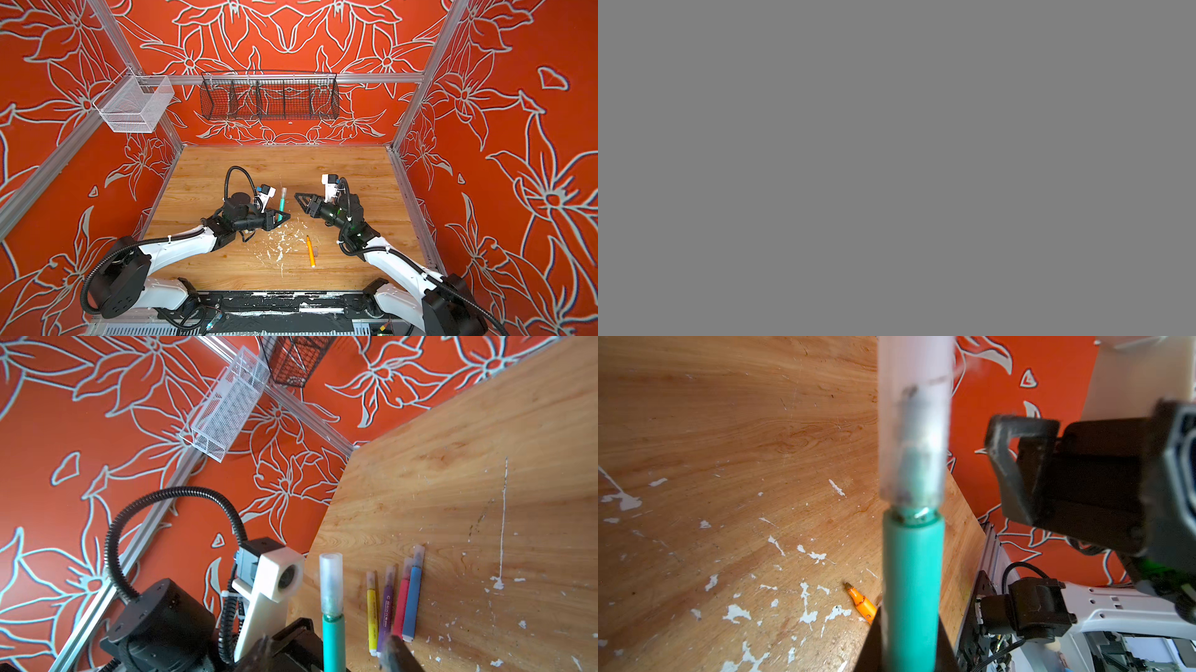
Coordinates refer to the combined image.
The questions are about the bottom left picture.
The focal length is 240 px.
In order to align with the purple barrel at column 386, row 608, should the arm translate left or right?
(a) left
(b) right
b

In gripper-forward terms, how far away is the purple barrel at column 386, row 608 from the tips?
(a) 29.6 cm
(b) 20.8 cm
b

